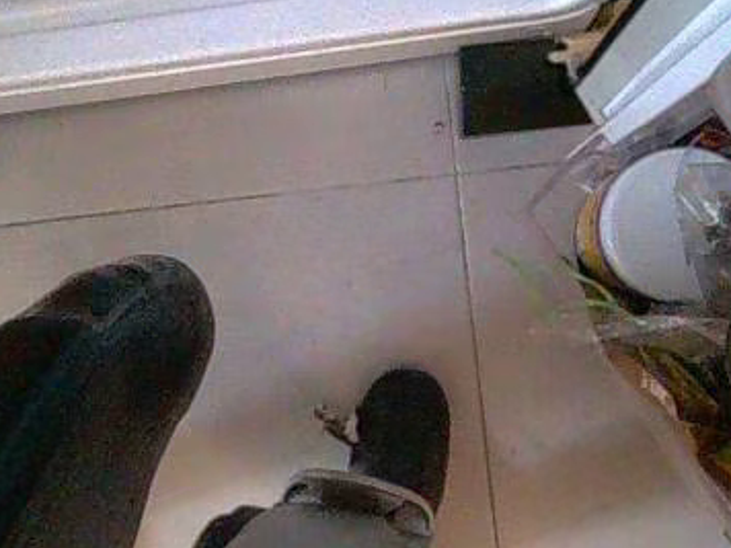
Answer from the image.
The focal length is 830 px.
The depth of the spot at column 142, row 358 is 8 cm.
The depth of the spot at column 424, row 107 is 64 cm.
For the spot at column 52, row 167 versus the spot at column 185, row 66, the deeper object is the spot at column 52, row 167.
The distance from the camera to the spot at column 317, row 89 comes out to 64 cm.
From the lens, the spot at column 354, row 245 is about 65 cm away.
